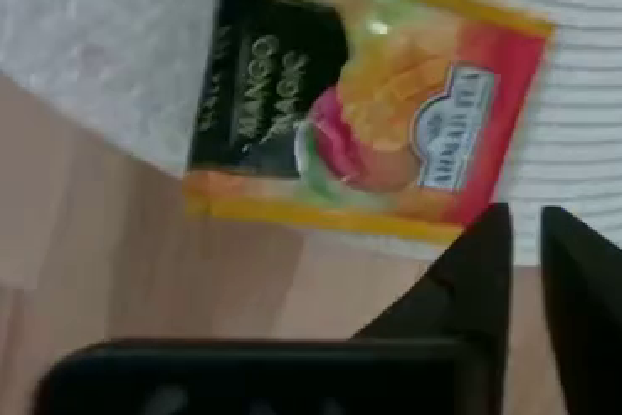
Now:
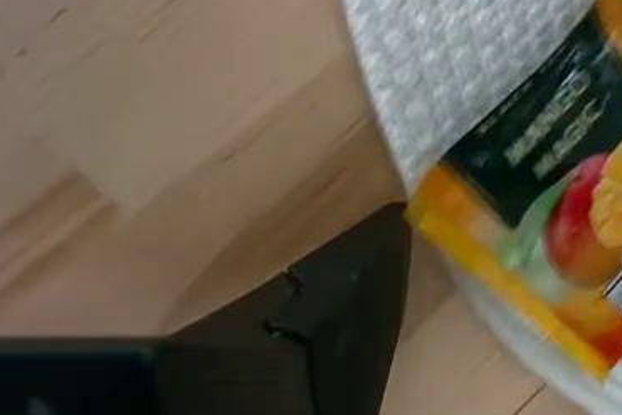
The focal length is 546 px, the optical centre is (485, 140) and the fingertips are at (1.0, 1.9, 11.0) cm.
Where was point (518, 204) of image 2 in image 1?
[284, 160]
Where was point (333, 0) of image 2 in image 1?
[34, 98]
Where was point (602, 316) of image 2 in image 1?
[434, 200]
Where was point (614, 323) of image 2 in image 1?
[449, 200]
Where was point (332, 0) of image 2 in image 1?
[33, 99]
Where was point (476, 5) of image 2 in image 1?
[144, 33]
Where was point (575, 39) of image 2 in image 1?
[234, 14]
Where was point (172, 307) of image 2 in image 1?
[104, 335]
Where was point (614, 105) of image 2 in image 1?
[314, 43]
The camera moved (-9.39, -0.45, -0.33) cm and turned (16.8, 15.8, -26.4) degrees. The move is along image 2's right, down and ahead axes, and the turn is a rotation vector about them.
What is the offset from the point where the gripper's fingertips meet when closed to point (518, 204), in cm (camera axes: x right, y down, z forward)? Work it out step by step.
In image 1: (284, 160)
Lens distortion: small
Without the rotation = (284, 160) rotated by (-16.8, -15.8, 26.4) degrees = (58, 186)
Parallax in x = 58 − 518 = -460 px
Pixels from centre = 58 − 485 = -427 px
Depth = (focal length × move right − pixels from centre × move ahead) ÷ parallax = (546 × (-9.39) − (-427) × (-0.33)) ÷ (-460) = (-5126.94 − 140.91) ÷ (-460) = -5267.85 ÷ (-460) = 11.5 cm
Right of the camera = (x − centre x) × depth ÷ focal length = (518 − 485) × 11.5 ÷ 546 = 0.7 cm
Down from the camera = (y − centre y) × depth ÷ focal length = (204 − 140) × 11.5 ÷ 546 = 1.3 cm
From the fingertips = (right, down, depth) − fingertips = (0.7, 1.3, 11.5) − (1.0, 1.9, 11.0) = (-0.3, -0.6, 0.5) cm
If I closed now, would that point be between the fingertips? maybe
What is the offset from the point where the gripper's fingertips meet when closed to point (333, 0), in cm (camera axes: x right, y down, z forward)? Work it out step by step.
In image 1: (34, 98)
Lens distortion: small
Without the rotation = (34, 98) rotated by (-16.8, -15.8, 26.4) degrees = (-211, -28)
Parallax in x = -211 − 333 = -544 px
Pixels from centre = -211 − 485 = -696 px
Depth = (focal length × move right − pixels from centre × move ahead) ÷ parallax = (546 × (-9.39) − (-696) × (-0.33)) ÷ (-544) = (-5126.94 − 229.68) ÷ (-544) = -5356.62 ÷ (-544) = 9.8 cm
Right of the camera = (x − centre x) × depth ÷ focal length = (333 − 485) × 9.8 ÷ 546 = -2.7 cm
Down from the camera = (y − centre y) × depth ÷ focal length = (0 − 140) × 9.8 ÷ 546 = -2.5 cm
From the fingertips = (right, down, depth) − fingertips = (-2.7, -2.5, 9.8) − (1.0, 1.9, 11.0) = (-3.7, -4.4, -1.2) cm
If I closed now, would that point be between the fingertips? no
